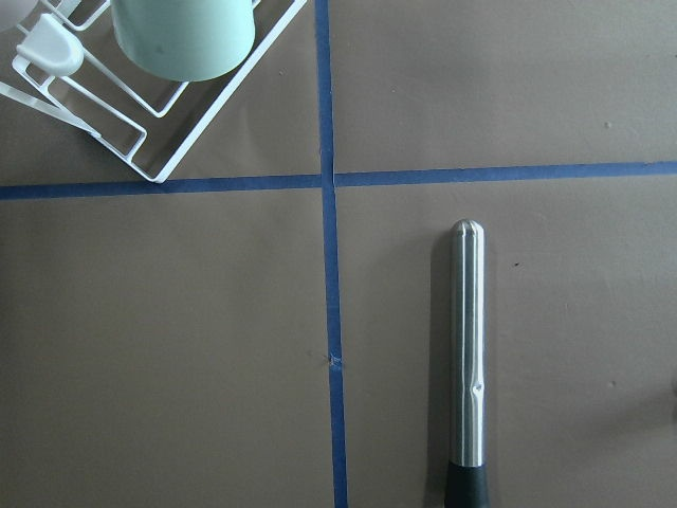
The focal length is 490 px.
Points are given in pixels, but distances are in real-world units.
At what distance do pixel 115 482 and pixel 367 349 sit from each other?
20.8 centimetres

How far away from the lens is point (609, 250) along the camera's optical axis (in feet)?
1.184

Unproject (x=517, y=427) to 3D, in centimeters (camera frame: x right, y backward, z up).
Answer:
(13.2, -36.4, -12.6)

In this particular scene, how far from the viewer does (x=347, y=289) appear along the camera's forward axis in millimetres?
359

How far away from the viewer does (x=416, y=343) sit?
36.1 centimetres

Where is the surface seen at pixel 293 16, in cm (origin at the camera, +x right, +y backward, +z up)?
(-3.2, -35.0, 17.1)

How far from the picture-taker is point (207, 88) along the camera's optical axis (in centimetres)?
35.0

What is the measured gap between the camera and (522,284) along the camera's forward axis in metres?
0.361

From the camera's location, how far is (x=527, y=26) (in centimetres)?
35.4

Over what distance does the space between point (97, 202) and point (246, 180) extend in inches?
4.25

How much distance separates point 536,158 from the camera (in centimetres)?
35.8

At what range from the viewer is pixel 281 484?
36.2 cm

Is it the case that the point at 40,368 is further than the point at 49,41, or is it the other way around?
the point at 40,368

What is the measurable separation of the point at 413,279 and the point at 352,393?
94 mm

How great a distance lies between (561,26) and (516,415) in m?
0.285

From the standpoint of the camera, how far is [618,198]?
0.360 meters

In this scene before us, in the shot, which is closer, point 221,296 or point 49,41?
point 49,41

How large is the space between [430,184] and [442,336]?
0.364ft

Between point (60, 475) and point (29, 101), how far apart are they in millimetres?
262

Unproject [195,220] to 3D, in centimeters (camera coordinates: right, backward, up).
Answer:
(-10.4, -35.5, 2.6)

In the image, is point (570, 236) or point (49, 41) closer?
point (49, 41)
